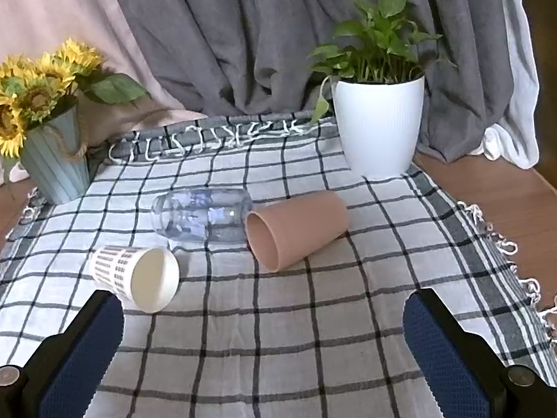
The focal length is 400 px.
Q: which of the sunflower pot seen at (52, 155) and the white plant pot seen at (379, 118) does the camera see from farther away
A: the sunflower pot
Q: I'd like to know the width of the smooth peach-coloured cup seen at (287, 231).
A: ~6.8 centimeters
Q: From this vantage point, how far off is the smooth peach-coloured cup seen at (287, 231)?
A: ~41.9 centimeters
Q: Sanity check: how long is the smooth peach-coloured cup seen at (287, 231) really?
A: ~12.2 centimeters
